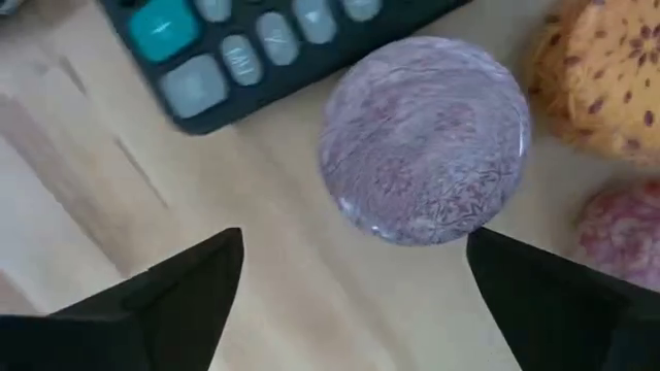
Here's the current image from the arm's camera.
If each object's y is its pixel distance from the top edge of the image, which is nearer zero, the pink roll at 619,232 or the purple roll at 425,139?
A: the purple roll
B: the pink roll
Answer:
A
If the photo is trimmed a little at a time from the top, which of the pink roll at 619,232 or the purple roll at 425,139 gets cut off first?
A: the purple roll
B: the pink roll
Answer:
A
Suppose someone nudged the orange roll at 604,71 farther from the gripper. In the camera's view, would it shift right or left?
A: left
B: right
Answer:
B
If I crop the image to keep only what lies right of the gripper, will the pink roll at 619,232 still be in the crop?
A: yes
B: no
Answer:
A
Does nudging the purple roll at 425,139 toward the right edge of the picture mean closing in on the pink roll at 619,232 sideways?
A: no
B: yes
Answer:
B
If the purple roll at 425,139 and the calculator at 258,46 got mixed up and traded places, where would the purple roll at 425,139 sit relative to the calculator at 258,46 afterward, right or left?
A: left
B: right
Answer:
A
